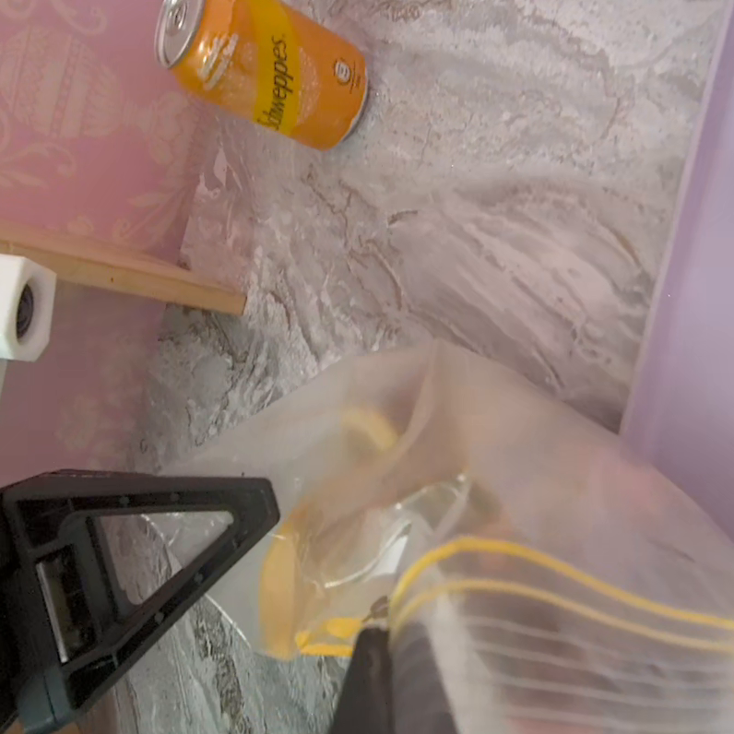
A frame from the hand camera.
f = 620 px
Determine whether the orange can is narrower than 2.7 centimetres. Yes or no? no
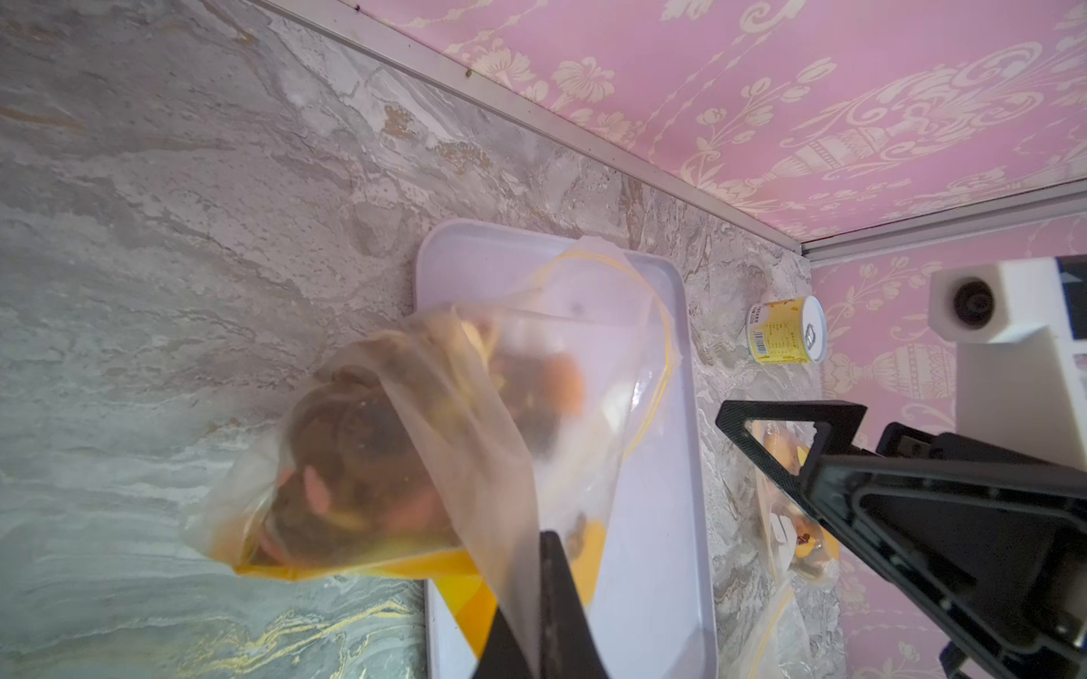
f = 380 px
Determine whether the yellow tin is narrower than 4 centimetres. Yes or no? no
